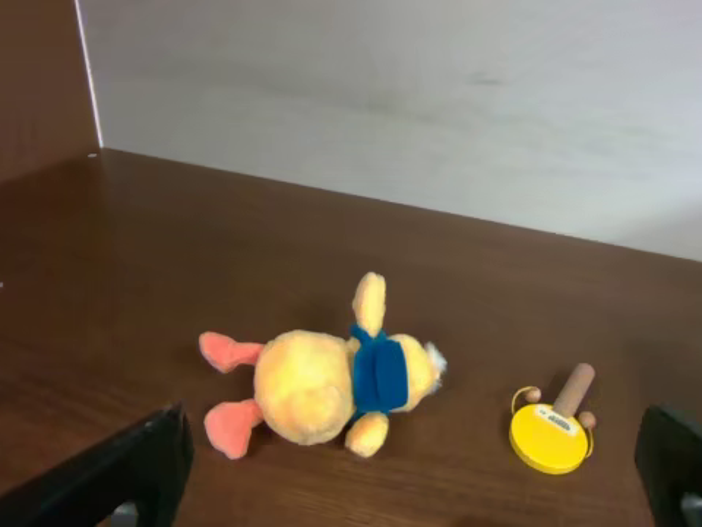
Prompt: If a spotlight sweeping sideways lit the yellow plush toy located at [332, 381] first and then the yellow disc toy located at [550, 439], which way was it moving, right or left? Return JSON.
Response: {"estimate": "right"}

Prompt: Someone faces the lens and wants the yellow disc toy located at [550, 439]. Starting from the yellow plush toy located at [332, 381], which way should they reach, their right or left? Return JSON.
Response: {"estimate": "left"}

